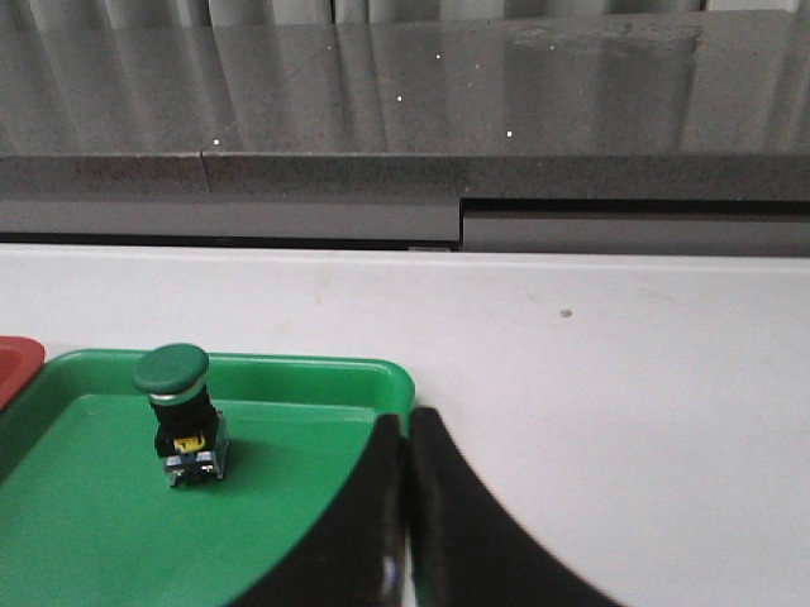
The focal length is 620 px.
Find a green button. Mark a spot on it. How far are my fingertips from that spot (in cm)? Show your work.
Where the fingertips would meet: at (417, 459), depth ≈ 11.7 cm
Green button: at (170, 369), depth ≈ 32.2 cm
Forward = object depth - fingertip depth = 32.2 - 11.7 = 20.5 cm
Right of the fingertips ≈ -12.2 cm
Down from the fingertips ≈ 1.0 cm
Distance = sqrt(forward^2 + right^2 + down^2) = sqrt(20.5^2 + (-12.2)^2 + 1.0^2) = 23.9 cm
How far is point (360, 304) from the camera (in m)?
0.509
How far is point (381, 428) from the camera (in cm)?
10.5
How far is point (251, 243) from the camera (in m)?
0.606
